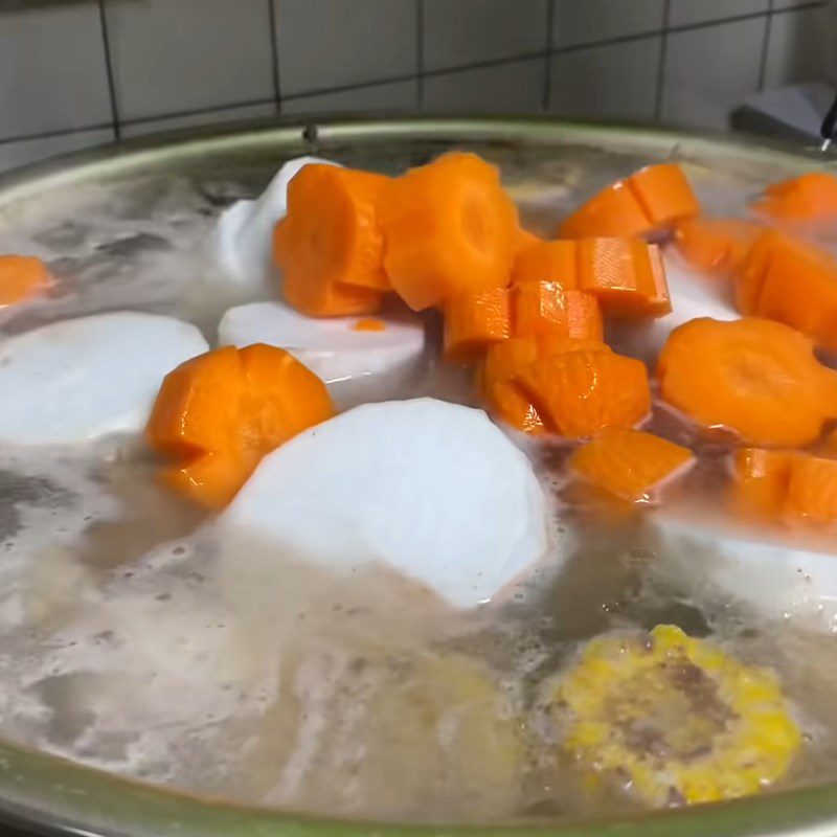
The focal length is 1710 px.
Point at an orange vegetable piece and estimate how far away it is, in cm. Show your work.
Position in the image: (231, 416)
Opposite edges: (162, 471), (304, 368)
Apparent size = √((304 - 162)² + (471 - 368)²) = 175 px
Physical size ≈ 4.1 cm
Distance = focal length · physical size / apparent size = 1710 · 4.1 / 175 = 40.1 cm
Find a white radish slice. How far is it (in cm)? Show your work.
Position in the image: (402, 499)
Opposite edges: (248, 483), (543, 512)
Apparent size = √((543 - 248)² + (512 - 483)²) = 296 px
Physical size ≈ 6.6 cm
Distance = focal length · physical size / apparent size = 1710 · 6.6 / 296 = 38.1 cm
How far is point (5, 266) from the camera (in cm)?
47.6
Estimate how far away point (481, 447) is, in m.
0.39
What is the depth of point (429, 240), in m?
0.43
